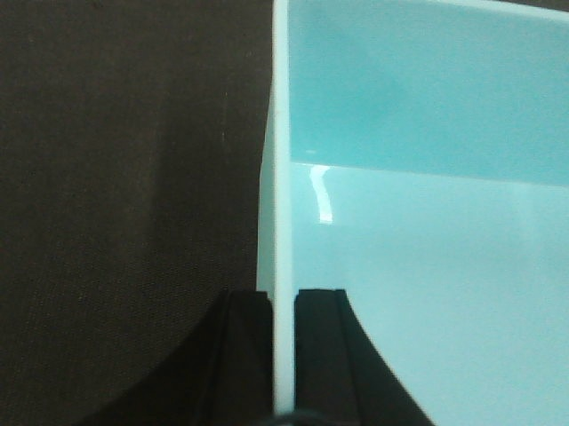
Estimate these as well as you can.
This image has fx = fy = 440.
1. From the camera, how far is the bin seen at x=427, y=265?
23.0 cm.
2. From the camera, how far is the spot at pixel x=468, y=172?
24.3 cm.
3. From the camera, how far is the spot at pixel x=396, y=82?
20.3 cm.
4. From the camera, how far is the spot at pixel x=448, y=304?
22.5 cm.
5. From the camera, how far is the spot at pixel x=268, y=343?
9.2 cm.
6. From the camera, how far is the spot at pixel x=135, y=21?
36.1 cm.
